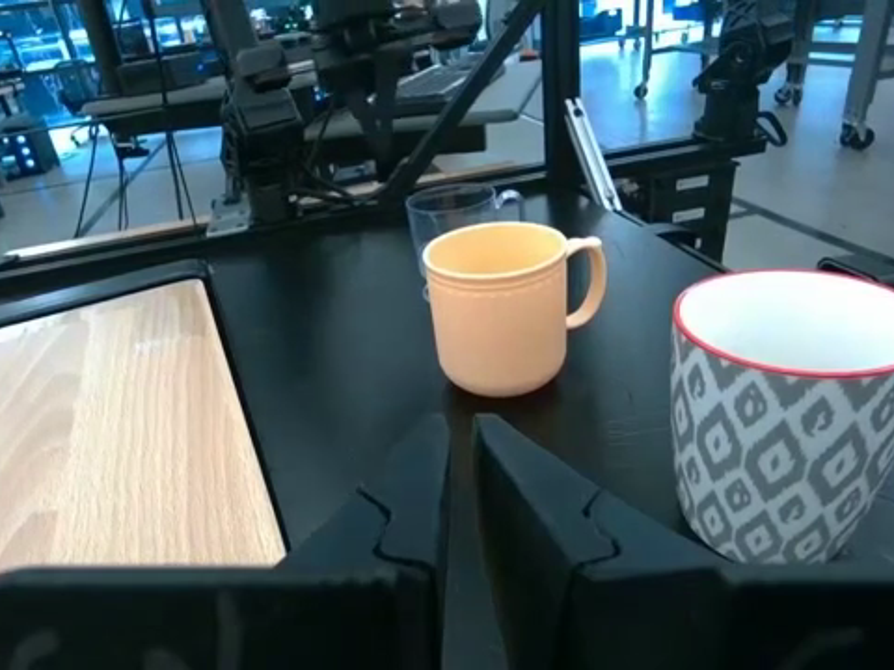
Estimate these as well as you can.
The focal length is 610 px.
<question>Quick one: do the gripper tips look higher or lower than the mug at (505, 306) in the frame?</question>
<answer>lower</answer>
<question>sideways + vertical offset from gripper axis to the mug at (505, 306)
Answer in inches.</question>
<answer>right: 1.8 inches, down: 1.7 inches</answer>
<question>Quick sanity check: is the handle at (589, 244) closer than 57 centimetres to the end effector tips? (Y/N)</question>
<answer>Y</answer>
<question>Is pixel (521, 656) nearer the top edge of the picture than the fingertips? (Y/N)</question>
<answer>N</answer>
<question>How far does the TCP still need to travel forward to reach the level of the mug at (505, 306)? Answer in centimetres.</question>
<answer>around 23.0 centimetres</answer>
